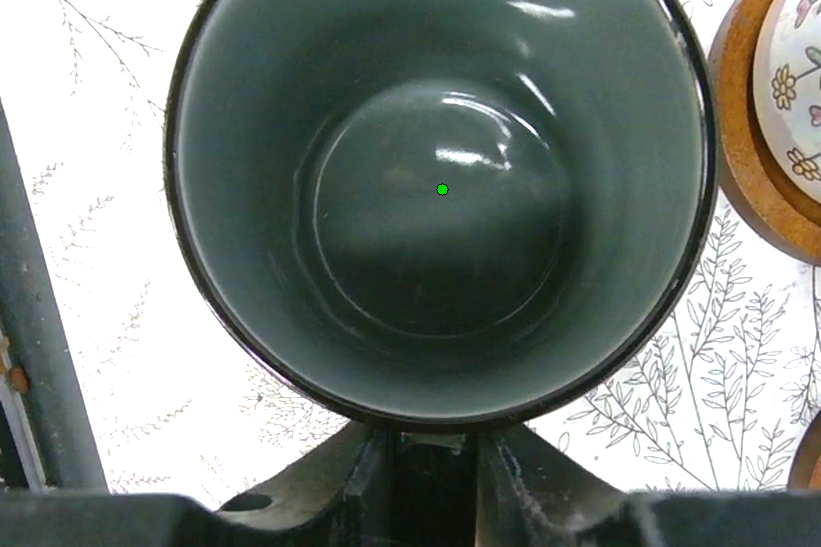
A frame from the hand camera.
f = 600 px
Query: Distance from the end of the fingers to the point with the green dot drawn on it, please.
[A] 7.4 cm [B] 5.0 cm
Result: [B] 5.0 cm
